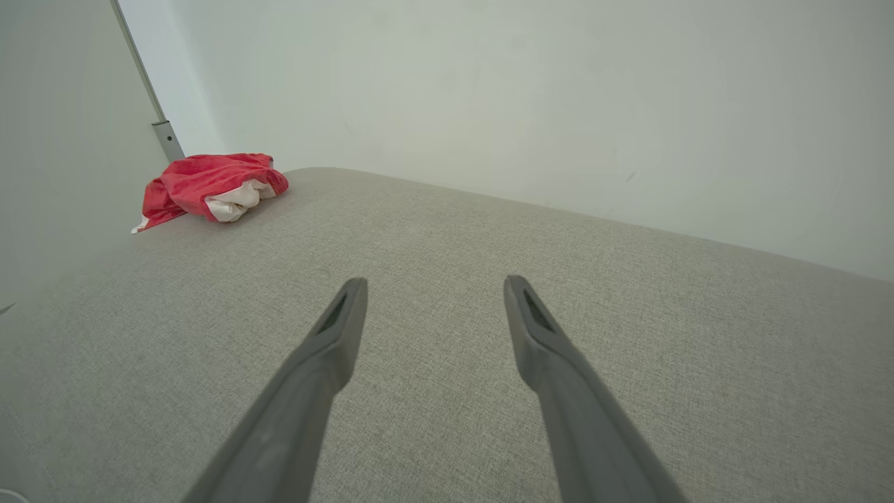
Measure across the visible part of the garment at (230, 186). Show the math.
Real size ≈ 20.9 cm
Edge pixels: (144, 196), (287, 180)
Size in pixels = √((287 − 144)² + (196 − 180)²) = 144 px
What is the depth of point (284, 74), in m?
0.797
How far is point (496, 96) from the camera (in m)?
0.576
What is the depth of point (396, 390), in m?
0.214
